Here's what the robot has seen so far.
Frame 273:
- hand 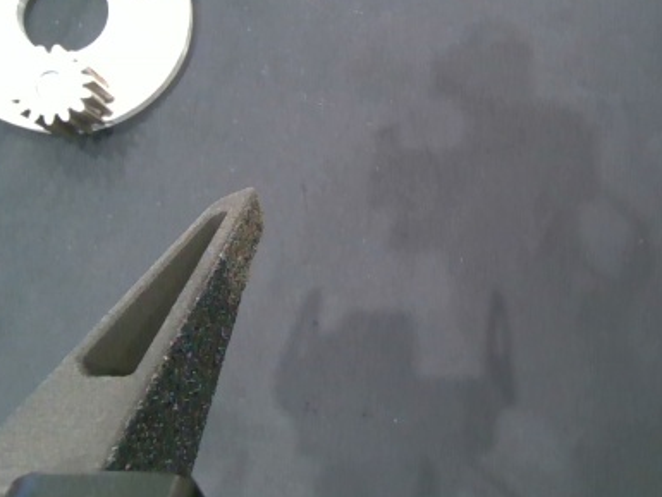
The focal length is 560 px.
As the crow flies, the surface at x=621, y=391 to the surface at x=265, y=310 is 21 cm.
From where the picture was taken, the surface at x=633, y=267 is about 31 cm away.
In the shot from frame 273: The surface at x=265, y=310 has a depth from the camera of 32 cm.
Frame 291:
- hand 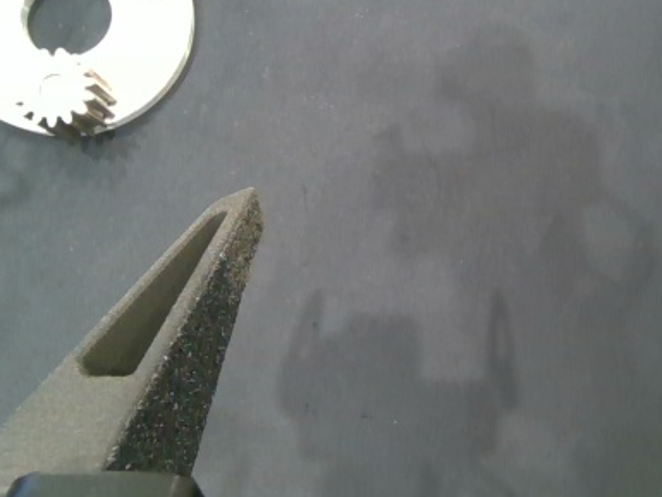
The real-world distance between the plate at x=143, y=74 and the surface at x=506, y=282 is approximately 24 cm.
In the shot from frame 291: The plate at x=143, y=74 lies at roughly 34 cm from the camera.
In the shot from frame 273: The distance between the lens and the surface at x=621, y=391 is 30 cm.
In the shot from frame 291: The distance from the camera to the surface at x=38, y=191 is 34 cm.
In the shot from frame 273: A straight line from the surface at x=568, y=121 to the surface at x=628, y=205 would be 6 cm long.
